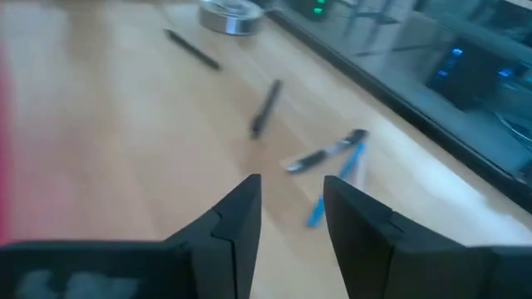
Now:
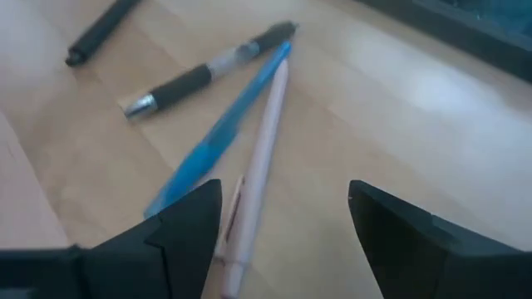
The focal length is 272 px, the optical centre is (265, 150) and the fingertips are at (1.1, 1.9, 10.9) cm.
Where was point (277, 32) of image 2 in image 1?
[358, 136]
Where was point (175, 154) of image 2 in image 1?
[313, 194]
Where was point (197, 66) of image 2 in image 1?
[318, 149]
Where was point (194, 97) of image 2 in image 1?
[317, 167]
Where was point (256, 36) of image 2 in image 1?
[346, 136]
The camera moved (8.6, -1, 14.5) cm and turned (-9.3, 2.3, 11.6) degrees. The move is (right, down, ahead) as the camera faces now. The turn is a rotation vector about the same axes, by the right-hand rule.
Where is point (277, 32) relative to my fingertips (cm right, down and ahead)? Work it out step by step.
Match in image 1: (358, 136)
Lens distortion: small
Corrected for the turn = (358, 136) rotated by (9.3, -2.3, -11.6) degrees = (339, 74)
Shift in x = 339 - 277 = 62 px
Pixels from centre = 339 - 265 = 74 px
Depth = (focal length * move right - pixels from centre * move ahead) / shift = (272 * 8.6 - 74 * 14.5) / 62 = (2339.2 - 1073) / 62 = 1266.2 / 62 = 20.4 cm
Right of the camera = (x - centre x) * depth / focal length = (277 - 265) * 20.4 / 272 = 0.9 cm
Down from the camera = (y - centre y) * depth / focal length = (32 - 150) * 20.4 / 272 = -8.8 cm
Offset = (right, down, depth) - fingertips = (0.9, -8.8, 20.4) - (1.1, 1.9, 10.9) = (-0.2, -10.7, 9.5) cm
Between the fingers? no
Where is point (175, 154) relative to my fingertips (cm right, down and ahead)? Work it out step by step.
Match in image 1: (313, 194)
Lens distortion: small
Corrected for the turn = (313, 194) rotated by (9.3, -2.3, -11.6) degrees = (305, 140)
Shift in x = 305 - 175 = 130 px
Pixels from centre = 305 - 265 = 40 px
Depth = (focal length * move right - pixels from centre * move ahead) / shift = (272 * 8.6 - 40 * 14.5) / 130 = (2339.2 - 580) / 130 = 1759.2 / 130 = 13.5 cm
Right of the camera = (x - centre x) * depth / focal length = (175 - 265) * 13.5 / 272 = -4.5 cm
Down from the camera = (y - centre y) * depth / focal length = (154 - 150) * 13.5 / 272 = 0.2 cm
Offset = (right, down, depth) - fingertips = (-4.5, 0.2, 13.5) - (1.1, 1.9, 10.9) = (-5.6, -1.7, 2.6) cm
Between the fingers? no
